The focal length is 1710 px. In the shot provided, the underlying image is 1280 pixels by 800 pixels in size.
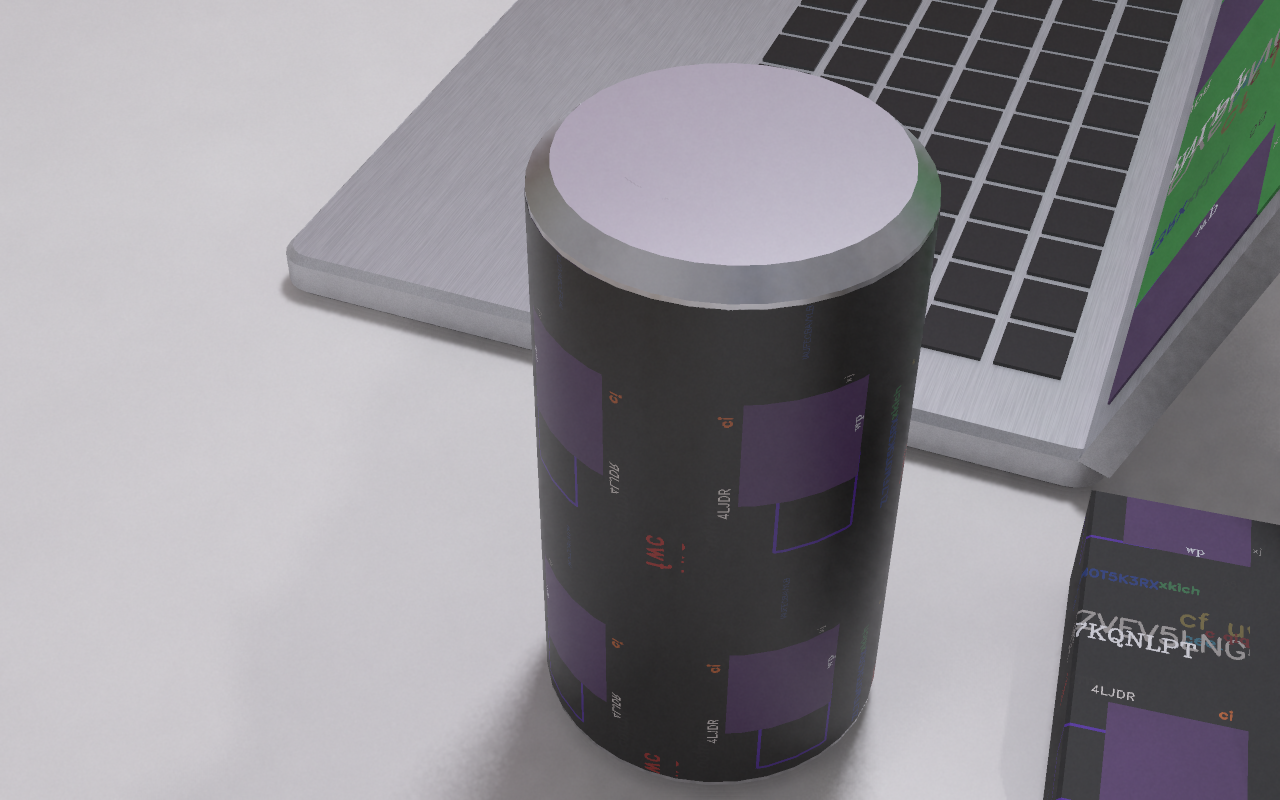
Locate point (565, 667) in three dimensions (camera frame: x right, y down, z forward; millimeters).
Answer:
(-14, 51, 325)

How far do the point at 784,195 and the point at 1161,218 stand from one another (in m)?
0.20

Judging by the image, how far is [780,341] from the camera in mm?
252

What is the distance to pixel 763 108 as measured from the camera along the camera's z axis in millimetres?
280

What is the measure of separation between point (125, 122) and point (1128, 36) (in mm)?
302

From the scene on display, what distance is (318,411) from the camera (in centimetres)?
40.8

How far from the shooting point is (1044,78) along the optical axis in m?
0.50

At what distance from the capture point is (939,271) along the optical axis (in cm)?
43.1

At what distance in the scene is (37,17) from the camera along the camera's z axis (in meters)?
0.55

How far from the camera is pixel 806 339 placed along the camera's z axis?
0.831 feet

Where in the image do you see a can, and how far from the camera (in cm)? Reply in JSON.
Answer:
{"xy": [722, 407], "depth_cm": 26.0}

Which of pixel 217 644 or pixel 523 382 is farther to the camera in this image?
pixel 523 382

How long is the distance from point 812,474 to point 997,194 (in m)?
0.21

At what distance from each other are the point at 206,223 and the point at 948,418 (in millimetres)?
210

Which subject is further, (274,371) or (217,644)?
(274,371)

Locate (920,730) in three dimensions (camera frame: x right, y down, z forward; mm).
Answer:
(55, 65, 337)

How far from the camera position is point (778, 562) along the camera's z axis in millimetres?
284

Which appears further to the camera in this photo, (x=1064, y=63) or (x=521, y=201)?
(x=1064, y=63)
